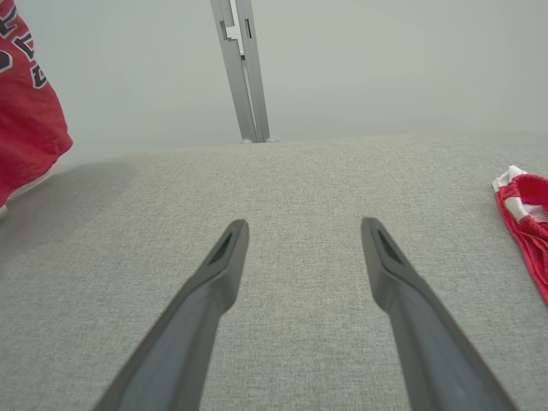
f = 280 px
How far is point (x=118, y=200) from me, looking through this camera? roughly 32.9 cm
How far is point (x=419, y=368) from me, looking through this camera? roughly 5.9 cm
I'm trying to tell which is farther from the camera, point (x=370, y=229) or point (x=372, y=326). point (x=372, y=326)
Tell me the distance from the viewpoint to point (x=452, y=126). roughly 64.9 cm
